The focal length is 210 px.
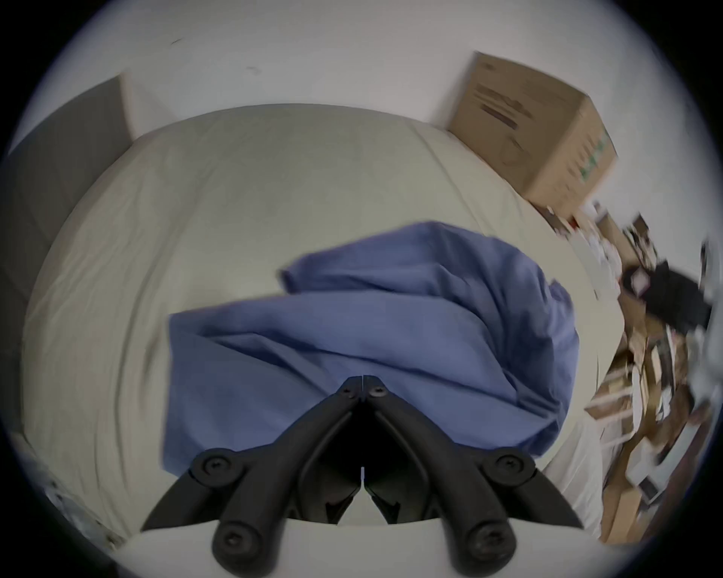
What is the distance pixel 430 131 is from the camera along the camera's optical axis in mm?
687

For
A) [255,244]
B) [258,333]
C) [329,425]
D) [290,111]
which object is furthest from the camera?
[290,111]

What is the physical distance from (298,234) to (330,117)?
55.1cm

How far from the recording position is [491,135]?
2.056 feet

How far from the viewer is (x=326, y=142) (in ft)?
1.305

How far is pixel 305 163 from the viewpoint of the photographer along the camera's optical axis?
0.329 meters

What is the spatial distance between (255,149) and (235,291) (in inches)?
13.19

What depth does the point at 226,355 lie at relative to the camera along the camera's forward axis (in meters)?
0.147

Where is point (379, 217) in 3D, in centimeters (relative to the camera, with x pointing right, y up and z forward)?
(2.4, 10.0, 28.4)

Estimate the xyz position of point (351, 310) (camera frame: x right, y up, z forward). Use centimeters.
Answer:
(-0.8, -1.7, 17.3)

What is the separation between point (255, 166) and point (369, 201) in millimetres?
212

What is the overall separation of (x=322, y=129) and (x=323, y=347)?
54.6cm

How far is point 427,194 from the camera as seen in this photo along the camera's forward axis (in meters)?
0.355

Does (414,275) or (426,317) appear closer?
(426,317)

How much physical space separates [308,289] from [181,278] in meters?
0.144

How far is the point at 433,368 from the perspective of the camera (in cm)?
16.3

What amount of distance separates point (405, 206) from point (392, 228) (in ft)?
0.222

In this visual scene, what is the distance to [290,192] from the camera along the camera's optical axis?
10.85 inches

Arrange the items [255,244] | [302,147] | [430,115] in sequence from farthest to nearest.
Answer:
1. [430,115]
2. [302,147]
3. [255,244]

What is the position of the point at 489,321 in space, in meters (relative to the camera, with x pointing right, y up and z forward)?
(0.141, -0.035, 0.209)

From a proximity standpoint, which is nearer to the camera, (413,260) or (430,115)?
(413,260)

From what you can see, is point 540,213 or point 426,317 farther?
point 540,213

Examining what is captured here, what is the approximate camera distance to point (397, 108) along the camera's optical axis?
745 millimetres
